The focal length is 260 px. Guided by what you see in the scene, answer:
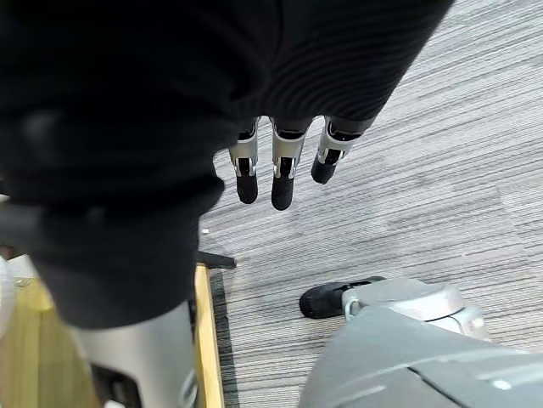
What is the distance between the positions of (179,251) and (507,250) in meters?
0.581

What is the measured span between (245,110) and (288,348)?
555mm

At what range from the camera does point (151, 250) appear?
52 millimetres

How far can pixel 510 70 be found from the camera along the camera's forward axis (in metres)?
0.487

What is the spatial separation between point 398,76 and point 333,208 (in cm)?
49.4

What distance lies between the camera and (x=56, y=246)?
0.142 feet

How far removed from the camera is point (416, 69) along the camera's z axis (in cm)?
55.4

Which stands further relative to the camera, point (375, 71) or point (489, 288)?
point (489, 288)

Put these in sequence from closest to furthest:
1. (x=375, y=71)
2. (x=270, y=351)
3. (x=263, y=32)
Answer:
1. (x=263, y=32)
2. (x=375, y=71)
3. (x=270, y=351)

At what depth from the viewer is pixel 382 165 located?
53.4 cm

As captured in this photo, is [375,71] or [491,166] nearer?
[375,71]

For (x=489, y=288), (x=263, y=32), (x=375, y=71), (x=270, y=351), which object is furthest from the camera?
(x=270, y=351)

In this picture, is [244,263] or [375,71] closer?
[375,71]

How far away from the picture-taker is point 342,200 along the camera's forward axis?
0.547 meters

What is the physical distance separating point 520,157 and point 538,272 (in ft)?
0.667

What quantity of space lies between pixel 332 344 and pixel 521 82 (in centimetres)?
64.1

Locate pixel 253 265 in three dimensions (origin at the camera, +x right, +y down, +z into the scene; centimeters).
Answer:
(-2.5, 12.0, 58.5)

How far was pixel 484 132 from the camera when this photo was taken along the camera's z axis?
18.99 inches

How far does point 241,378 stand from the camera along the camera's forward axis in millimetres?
542

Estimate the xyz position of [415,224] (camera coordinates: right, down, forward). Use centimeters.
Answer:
(29.0, 2.2, 49.1)

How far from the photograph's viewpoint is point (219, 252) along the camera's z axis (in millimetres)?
622

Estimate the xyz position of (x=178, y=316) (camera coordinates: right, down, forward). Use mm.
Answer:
(-21, 25, 63)

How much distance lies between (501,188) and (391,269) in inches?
9.48
